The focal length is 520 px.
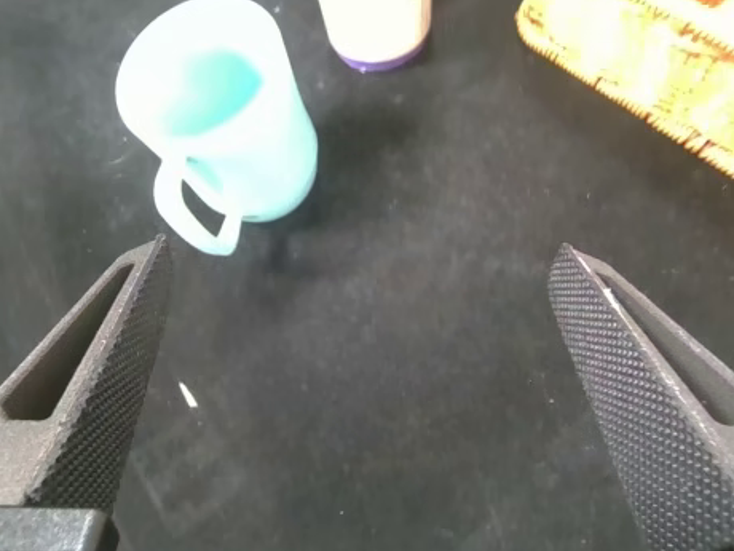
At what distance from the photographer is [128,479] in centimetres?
26.0

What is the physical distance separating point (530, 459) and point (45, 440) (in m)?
0.21

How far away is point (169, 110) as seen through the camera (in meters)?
0.23

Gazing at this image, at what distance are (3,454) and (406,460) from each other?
19.7 centimetres

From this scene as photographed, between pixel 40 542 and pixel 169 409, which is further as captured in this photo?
pixel 169 409

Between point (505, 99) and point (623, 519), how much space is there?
0.21 metres

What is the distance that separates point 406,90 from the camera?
310mm

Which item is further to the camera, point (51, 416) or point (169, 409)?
point (169, 409)

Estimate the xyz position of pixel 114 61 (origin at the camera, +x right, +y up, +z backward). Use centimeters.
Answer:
(-18.5, 15.6, -36.5)

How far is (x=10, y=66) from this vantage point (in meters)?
0.38

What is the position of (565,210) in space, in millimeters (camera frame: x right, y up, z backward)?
(99, 33, -269)

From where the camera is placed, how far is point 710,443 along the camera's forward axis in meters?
0.07

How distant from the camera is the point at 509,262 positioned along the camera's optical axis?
0.27 metres

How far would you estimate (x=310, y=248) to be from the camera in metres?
0.29

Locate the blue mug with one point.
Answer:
(220, 122)

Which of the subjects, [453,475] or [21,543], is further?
[453,475]

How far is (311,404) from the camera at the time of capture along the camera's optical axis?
0.26 meters

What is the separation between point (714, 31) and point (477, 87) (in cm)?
11.3
